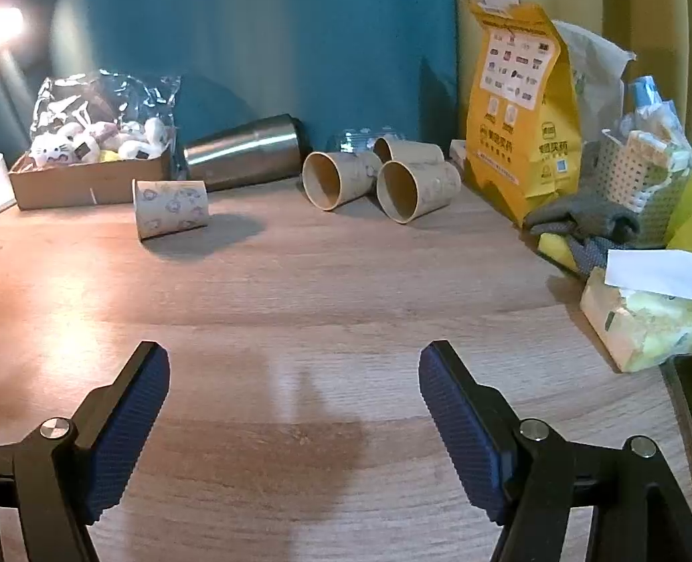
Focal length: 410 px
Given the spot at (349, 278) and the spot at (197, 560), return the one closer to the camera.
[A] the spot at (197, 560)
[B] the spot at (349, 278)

[A]

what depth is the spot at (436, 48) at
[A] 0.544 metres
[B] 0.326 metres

[A]

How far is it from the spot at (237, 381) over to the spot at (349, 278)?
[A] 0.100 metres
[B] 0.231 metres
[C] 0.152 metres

[C]

